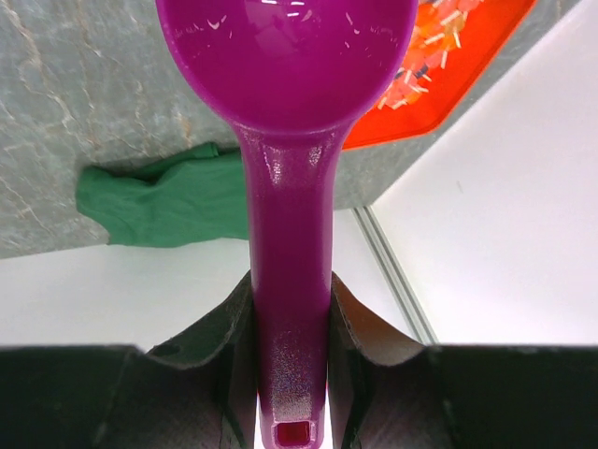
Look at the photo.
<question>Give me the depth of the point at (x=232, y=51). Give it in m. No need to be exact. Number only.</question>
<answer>0.09</answer>
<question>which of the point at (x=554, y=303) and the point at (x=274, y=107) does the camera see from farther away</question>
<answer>point at (x=554, y=303)</answer>
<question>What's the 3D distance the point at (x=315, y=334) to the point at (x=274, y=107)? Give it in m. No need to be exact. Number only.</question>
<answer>0.07</answer>
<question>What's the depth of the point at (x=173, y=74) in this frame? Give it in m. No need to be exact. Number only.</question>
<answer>0.31</answer>
